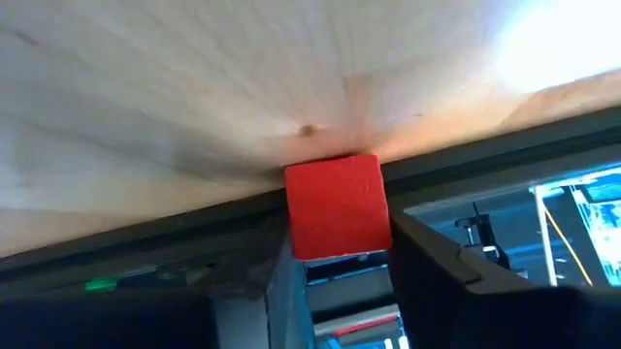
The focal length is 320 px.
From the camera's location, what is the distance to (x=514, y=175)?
12.2 cm

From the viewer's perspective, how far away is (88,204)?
3.87 inches

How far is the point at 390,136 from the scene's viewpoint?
0.091 metres

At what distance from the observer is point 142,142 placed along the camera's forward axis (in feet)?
0.205

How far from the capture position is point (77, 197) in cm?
8.9

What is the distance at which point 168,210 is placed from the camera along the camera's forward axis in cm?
13.4

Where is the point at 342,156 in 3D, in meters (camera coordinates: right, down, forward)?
(0.011, -0.006, 0.102)

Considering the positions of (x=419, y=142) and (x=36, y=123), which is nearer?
(x=36, y=123)

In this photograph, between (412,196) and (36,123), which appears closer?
(36,123)

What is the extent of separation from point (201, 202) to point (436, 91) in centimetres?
10.0

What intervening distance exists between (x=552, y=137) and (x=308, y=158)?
0.314 ft

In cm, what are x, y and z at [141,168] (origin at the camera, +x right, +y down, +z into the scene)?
(-4.1, -0.2, 7.7)

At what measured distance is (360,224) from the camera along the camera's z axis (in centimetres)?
9.2

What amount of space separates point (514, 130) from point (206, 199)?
122 mm

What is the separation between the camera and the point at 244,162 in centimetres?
8.9

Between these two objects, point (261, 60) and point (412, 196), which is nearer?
point (261, 60)

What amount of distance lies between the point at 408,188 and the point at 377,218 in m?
0.043
